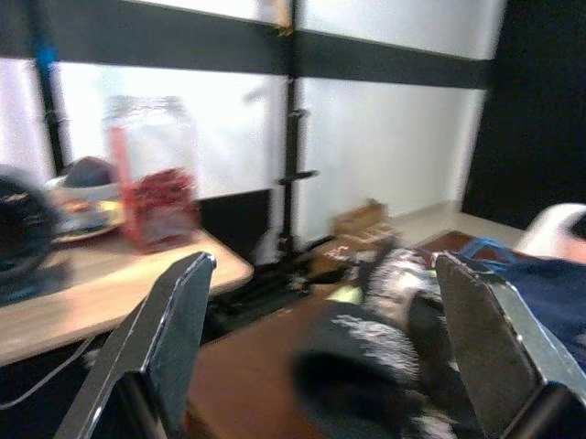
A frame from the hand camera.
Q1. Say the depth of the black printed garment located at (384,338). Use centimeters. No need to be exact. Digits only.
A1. 28

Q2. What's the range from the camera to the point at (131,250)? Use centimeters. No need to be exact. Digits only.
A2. 66

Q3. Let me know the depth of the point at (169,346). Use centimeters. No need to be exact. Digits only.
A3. 8

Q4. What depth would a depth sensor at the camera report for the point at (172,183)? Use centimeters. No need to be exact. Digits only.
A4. 63

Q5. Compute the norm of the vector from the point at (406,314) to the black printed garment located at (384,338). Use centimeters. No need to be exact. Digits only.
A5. 4

